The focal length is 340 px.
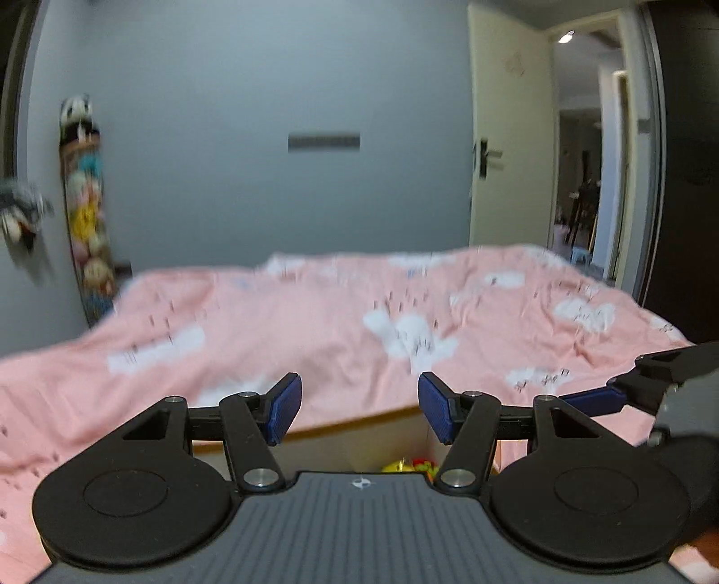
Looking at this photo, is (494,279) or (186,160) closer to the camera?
(494,279)

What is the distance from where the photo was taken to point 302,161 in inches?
70.87

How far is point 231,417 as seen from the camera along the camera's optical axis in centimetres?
8.7

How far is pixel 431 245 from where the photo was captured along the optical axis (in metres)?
2.14

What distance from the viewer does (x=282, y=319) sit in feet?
1.91

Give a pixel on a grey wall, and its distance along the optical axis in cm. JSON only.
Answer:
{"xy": [270, 134], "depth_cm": 170.6}

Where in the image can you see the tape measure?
[397,467]

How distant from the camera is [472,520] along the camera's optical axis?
0.05 metres

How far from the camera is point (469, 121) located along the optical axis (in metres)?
1.89

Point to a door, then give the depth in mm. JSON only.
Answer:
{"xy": [508, 148], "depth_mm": 1951}

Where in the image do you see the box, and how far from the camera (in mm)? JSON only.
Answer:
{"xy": [359, 419], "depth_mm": 356}

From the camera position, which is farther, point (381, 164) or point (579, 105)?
point (579, 105)

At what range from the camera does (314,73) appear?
1633mm

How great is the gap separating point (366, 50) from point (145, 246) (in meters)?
1.79

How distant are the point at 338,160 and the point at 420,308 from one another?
4.650ft

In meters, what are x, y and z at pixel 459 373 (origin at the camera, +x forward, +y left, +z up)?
(0.549, -0.170, -0.125)

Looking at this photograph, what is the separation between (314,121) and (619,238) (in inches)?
117.91

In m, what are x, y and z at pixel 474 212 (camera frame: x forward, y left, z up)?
(2.081, -0.753, 0.584)

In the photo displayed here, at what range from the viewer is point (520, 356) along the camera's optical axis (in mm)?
607

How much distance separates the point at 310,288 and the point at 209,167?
1.44 metres

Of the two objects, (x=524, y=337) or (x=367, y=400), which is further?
(x=524, y=337)
